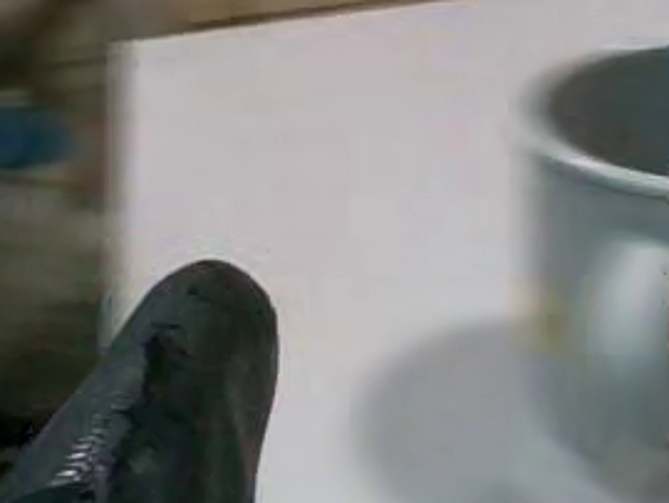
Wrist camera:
> The spot at pixel x=576, y=130 closer than the spot at pixel x=226, y=345?
No
> Depth estimate for the spot at pixel x=328, y=452, please.
Roughly 24.8 cm
> what is distance of the spot at pixel x=628, y=63 to the camera
Roughly 23.2 cm
> How far does the camera sit from the spot at pixel x=80, y=464?
Roughly 6.6 cm
> 10 cm — is the spot at pixel x=177, y=382 closer than that to the camera?
Yes
> In the actual world, the spot at pixel x=628, y=63 is how far from the spot at pixel x=576, y=130?
Roughly 2.1 cm
